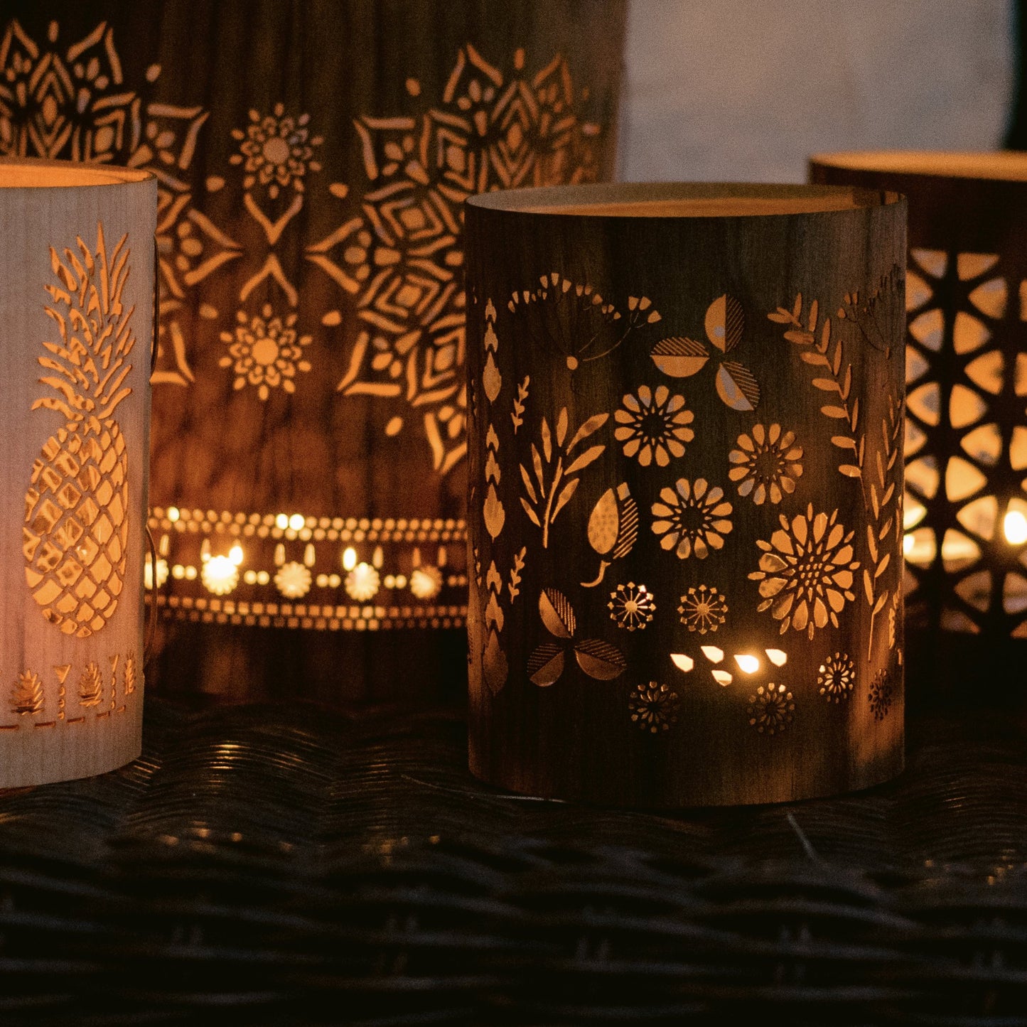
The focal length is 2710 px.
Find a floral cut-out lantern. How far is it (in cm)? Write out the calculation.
Position in the image: (688, 493)
Endpoints: (683, 801), (688, 185)
Size in the image = √((688 − 683)² + (801 − 185)²) = 616 px
True size ≈ 11.5 cm
Distance = focal length × true size / size in the image = 2710 × 11.5 / 616 = 50.6 cm
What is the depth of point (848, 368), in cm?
50.7
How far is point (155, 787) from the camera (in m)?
0.527
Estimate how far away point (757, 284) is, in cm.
49.5
